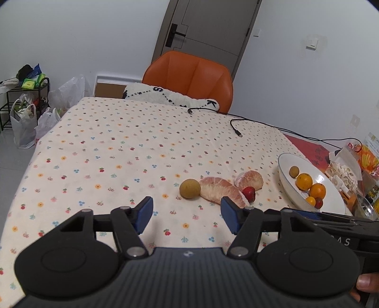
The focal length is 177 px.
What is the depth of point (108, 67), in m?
1.360
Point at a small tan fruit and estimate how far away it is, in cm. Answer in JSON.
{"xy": [294, 171], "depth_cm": 35.4}
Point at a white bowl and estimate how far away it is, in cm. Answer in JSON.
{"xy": [332, 189], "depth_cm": 32.8}
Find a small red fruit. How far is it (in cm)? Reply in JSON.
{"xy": [249, 193], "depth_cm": 25.2}
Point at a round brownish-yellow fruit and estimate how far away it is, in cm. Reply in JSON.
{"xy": [189, 188], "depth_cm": 22.8}
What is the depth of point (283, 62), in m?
1.117
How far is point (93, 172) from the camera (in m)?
0.218
